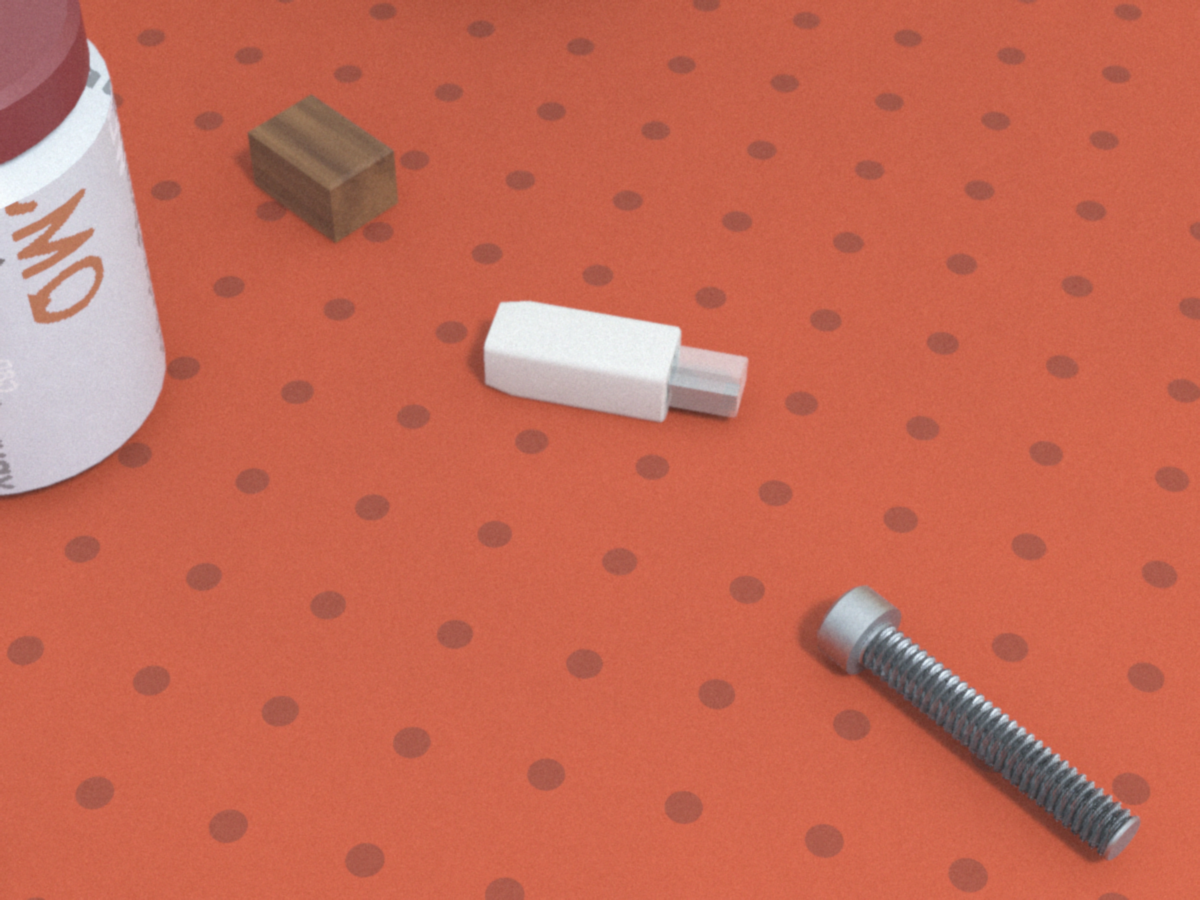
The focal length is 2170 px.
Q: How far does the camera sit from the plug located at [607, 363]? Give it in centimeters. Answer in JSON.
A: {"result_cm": 45.3}
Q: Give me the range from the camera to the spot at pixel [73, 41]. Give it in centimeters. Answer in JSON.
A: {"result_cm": 39.1}
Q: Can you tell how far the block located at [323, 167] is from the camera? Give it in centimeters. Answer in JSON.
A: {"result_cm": 48.8}
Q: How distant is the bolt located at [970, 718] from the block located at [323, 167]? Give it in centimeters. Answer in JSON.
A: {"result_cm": 19.4}
